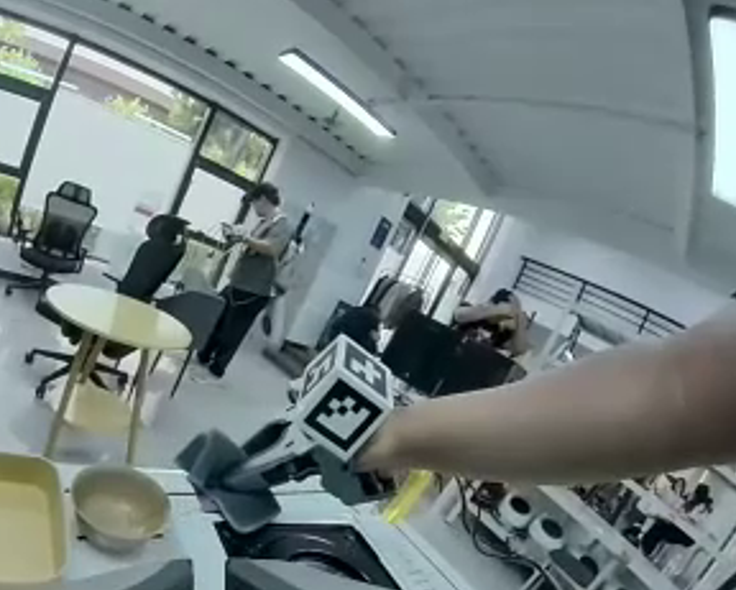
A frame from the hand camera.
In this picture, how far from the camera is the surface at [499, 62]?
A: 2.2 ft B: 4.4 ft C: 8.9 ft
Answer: C
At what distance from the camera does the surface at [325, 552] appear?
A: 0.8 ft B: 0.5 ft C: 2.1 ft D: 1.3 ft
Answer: D
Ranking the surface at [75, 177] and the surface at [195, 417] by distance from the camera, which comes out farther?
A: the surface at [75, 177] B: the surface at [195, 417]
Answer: A
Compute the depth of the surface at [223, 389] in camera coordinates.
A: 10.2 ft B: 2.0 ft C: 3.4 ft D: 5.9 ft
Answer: A
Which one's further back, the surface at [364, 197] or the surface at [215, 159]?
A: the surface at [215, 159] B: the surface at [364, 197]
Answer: B
